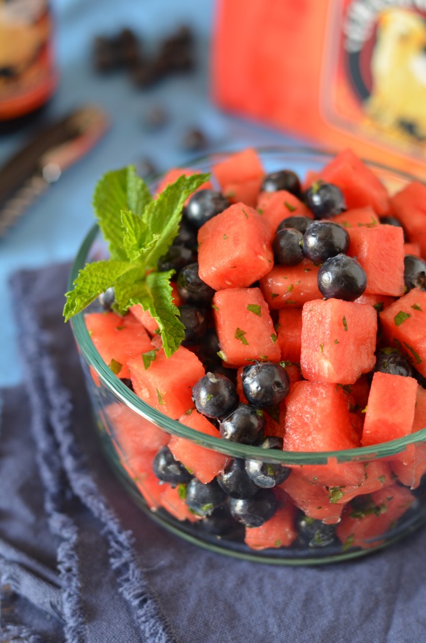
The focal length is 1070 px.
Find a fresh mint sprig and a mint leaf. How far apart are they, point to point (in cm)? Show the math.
Fresh mint sprig: pixel (136, 248), depth ≈ 37.9 cm
Mint leaf: pixel (117, 201), depth ≈ 40.5 cm
Difference across the image ≈ 2.2 cm
Depth difference = 40.5 − 37.9 = 2.6 cm
Distance = √(difference across the image² + depth difference²) = √(2.2² + 2.6²) = 3.4 cm
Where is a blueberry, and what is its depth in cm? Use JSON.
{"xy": [254, 508], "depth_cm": 35.6}
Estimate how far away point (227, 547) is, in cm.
39.0
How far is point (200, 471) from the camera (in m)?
0.35
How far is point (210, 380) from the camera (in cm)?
34.9
